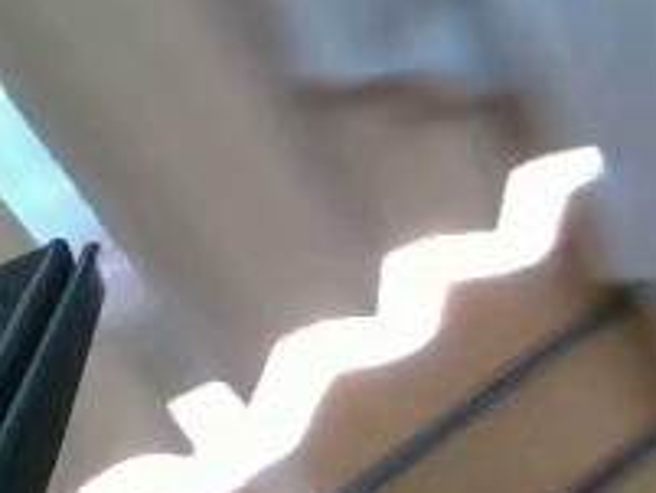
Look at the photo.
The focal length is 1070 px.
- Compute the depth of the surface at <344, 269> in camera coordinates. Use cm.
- 119.5 centimetres, roughly.
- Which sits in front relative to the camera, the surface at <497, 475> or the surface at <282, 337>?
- The surface at <497, 475> sits closer.
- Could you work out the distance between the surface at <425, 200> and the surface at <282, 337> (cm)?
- About 22.0 centimetres apart.
